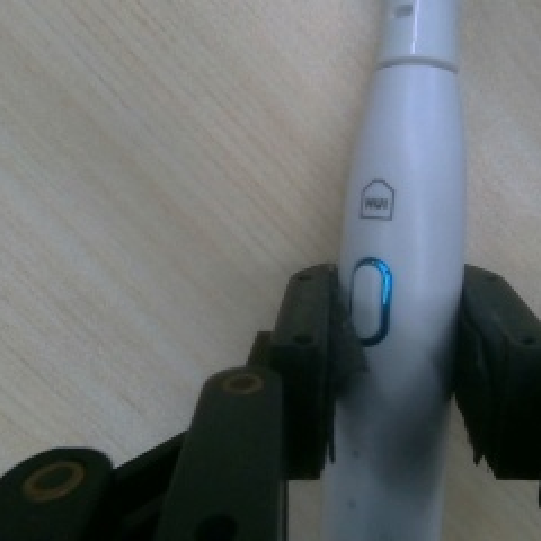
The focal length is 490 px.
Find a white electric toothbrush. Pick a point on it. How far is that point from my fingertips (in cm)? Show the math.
Where the fingertips would meet: pixel (384, 298), depth ≈ 11.2 cm
White electric toothbrush: pixel (402, 251), depth ≈ 8.6 cm
Ahead = object depth - fingertip depth = 8.6 - 11.2 = -2.6 cm
Right of the fingertips ≈ 0.1 cm
Down from the fingertips ≈ -1.0 cm
Straight-line distance = √(ahead² + right² + down²) = √((-2.6)² + 0.1² + (-1.0)²) = 2.8 cm
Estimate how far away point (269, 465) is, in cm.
5.5
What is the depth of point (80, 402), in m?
0.116
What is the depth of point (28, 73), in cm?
10.6
